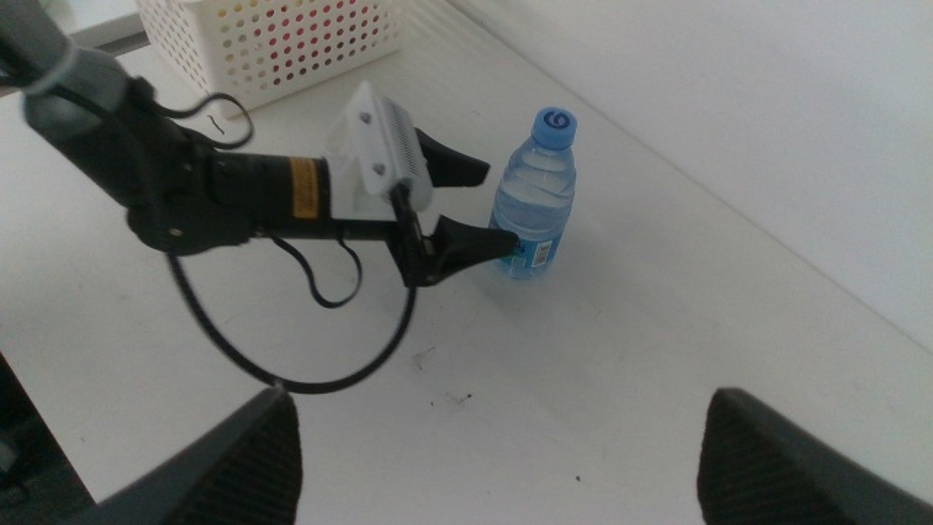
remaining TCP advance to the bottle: 0.390 m
